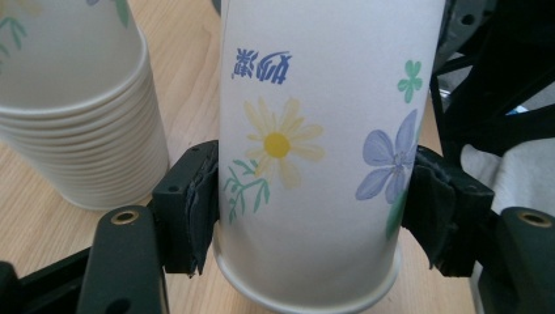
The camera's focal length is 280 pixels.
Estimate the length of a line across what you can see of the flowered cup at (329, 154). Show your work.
Physical size ≈ 5.2 cm
Opposite edges: (220, 151), (414, 158)
Size in the image = √((414 - 220)² + (158 - 151)²) = 194 px
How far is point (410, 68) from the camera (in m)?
0.06
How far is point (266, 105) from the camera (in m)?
0.07
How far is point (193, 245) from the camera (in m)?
0.07
